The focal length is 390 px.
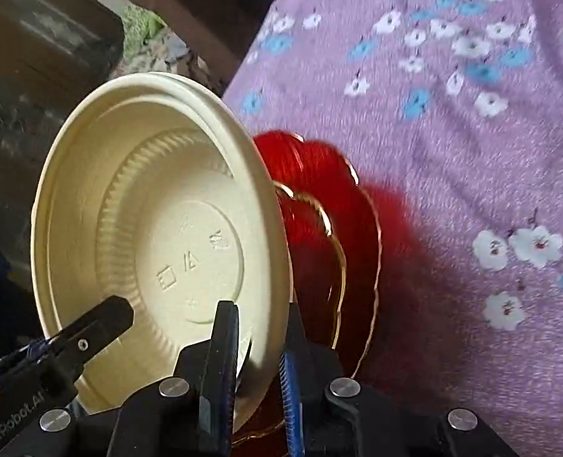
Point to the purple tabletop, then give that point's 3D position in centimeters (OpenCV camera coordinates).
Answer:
(540, 126), at (13.5, -5.1, 16.2)

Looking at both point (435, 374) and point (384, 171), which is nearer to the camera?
point (435, 374)

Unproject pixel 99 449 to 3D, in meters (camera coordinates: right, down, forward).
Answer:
(-0.036, 0.046, 0.063)

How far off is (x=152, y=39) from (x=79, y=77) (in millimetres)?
914

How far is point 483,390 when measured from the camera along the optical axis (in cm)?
13.8

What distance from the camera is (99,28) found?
2.533 m

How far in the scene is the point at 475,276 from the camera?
16.1 cm

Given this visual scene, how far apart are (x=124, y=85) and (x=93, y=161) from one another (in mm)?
51

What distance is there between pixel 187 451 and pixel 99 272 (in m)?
0.144

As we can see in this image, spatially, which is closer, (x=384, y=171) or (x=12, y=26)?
(x=384, y=171)

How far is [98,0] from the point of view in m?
2.484

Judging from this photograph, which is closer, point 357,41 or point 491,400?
point 491,400

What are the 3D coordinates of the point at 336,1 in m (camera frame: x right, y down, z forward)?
(0.055, -0.214, 0.318)

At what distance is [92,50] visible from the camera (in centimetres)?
254.0

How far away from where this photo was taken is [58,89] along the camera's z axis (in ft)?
7.940

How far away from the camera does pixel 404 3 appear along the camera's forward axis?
0.858 feet

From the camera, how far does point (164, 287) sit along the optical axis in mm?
182

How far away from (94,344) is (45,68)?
3.016 meters
